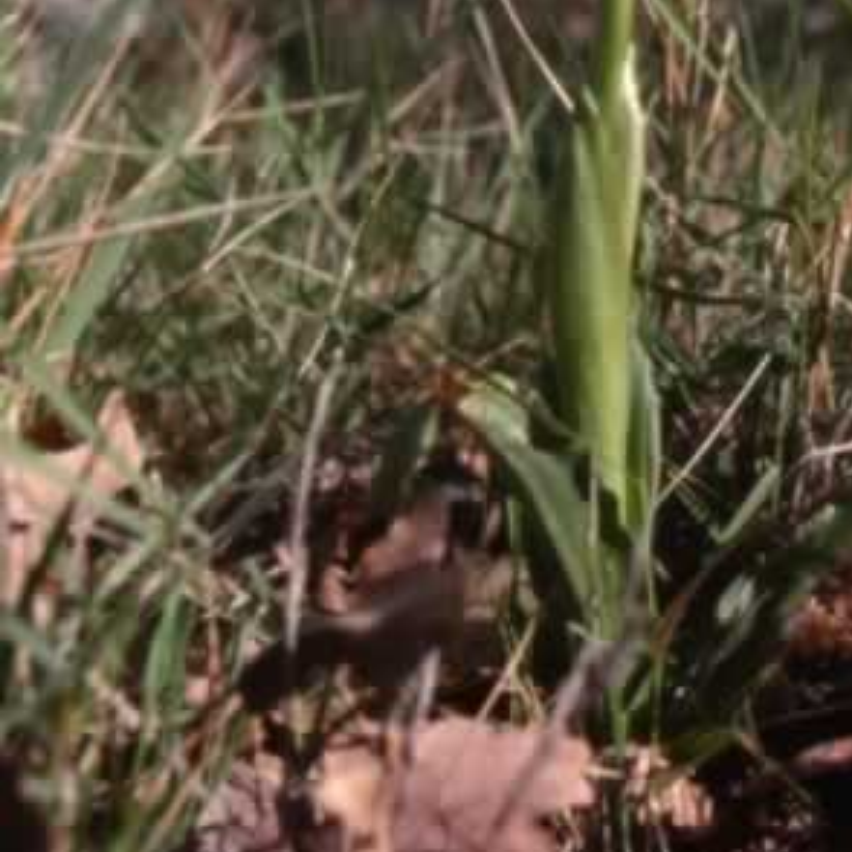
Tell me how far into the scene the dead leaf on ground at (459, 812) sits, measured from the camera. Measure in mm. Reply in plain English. It's roughly 502 millimetres from the lens.
